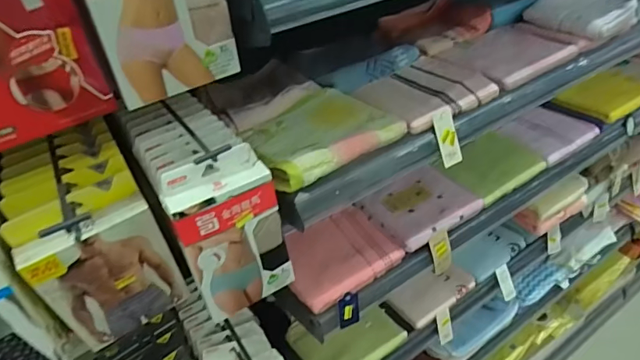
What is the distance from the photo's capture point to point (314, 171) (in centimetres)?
52.5

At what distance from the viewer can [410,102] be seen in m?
0.672

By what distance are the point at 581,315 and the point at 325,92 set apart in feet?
4.753

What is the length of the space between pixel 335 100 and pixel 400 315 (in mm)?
517

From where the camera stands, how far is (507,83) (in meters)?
0.694

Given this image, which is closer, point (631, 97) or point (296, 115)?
point (296, 115)

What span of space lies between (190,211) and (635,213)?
163.9 centimetres

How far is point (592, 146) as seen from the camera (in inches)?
39.47

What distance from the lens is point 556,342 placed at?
155.4cm

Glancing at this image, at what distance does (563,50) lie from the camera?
73.4cm

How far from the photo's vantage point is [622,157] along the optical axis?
1.158 meters

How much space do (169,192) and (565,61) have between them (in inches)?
26.77

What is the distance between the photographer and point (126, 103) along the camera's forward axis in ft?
1.299

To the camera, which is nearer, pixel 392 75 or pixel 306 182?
pixel 306 182

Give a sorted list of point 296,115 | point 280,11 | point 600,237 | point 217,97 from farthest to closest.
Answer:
point 600,237 → point 217,97 → point 296,115 → point 280,11

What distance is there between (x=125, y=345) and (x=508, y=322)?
0.980m

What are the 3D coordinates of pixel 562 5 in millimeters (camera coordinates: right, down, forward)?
(449, -325, 819)

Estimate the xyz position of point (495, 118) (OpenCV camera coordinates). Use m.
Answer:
(0.275, -0.096, 0.692)

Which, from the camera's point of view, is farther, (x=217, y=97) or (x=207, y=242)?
(x=217, y=97)

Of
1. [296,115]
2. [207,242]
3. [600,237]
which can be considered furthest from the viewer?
[600,237]

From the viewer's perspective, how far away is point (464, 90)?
675 mm

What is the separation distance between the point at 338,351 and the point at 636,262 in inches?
58.18

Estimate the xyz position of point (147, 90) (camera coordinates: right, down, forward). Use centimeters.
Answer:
(-15.5, -8.1, 39.6)
